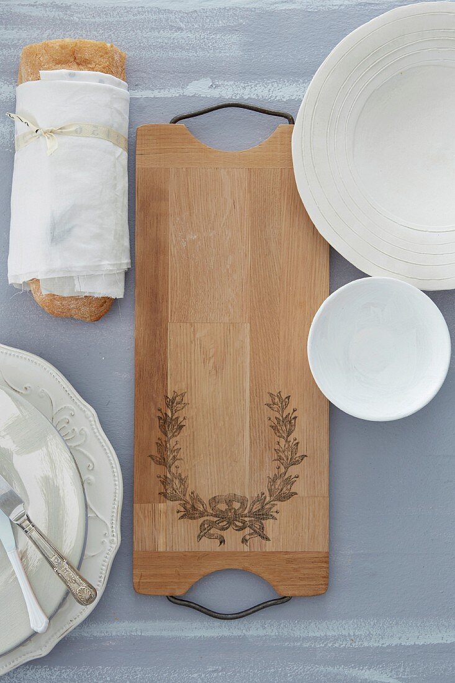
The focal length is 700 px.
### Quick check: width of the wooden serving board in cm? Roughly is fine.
Approximately 18 cm

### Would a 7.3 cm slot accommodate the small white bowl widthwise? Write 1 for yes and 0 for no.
0

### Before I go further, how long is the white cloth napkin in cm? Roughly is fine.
Approximately 22 cm

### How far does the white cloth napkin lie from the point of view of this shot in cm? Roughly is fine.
Approximately 68 cm

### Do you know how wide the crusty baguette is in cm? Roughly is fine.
Approximately 10 cm

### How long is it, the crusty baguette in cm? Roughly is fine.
Approximately 27 cm

